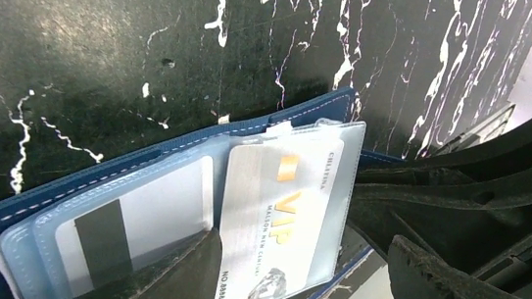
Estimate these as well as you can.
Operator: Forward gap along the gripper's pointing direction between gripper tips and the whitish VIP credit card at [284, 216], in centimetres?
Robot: 1.8 centimetres
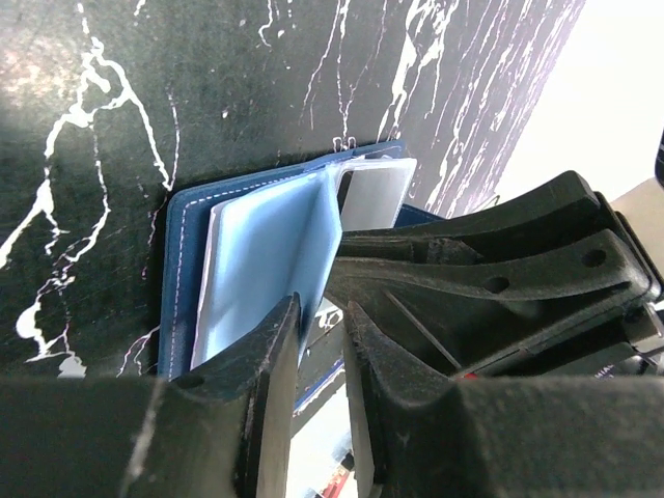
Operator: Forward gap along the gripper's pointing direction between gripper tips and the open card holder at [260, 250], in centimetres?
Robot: 1.4 centimetres
